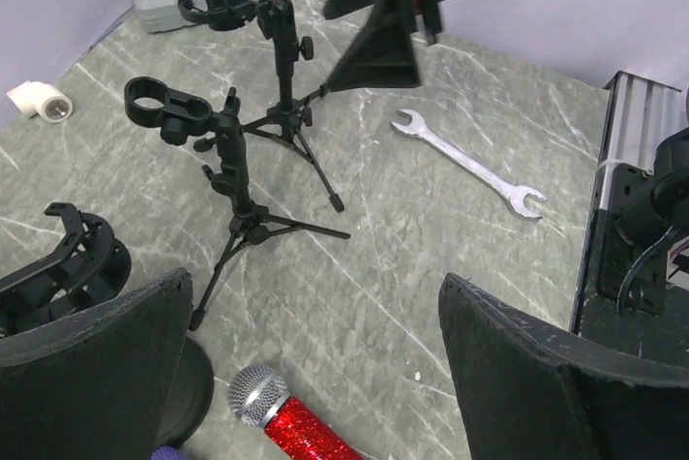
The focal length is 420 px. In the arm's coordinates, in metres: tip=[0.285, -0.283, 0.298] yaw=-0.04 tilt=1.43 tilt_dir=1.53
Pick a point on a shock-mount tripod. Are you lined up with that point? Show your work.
Shock-mount tripod: at (226, 15)
Going straight down, the gripper lands at: (312, 402)
Offset right in the picture ≈ -0.090 m
Offset up in the picture ≈ 0.298 m
Picture right, in the arm's axes = (cos(yaw), sin(yaw)) = (cos(-0.04), sin(-0.04)) = (0.999, -0.040)
Picture up, in the arm's axes = (-sin(yaw), cos(yaw)) = (0.040, 0.999)
Move = offset right · picture right + offset up · picture up = -0.090 · (0.999, -0.040) + 0.298 · (0.040, 0.999) = (-0.078, 0.301) m
Target = tip + move = (0.285, -0.283) + (-0.078, 0.301) = (0.207, 0.018) m
Length of the move = √((-0.078)² + 0.301²) = 0.311 m
Lined up (within 0.02 m)? 0.311 ≥ 0.02, so no
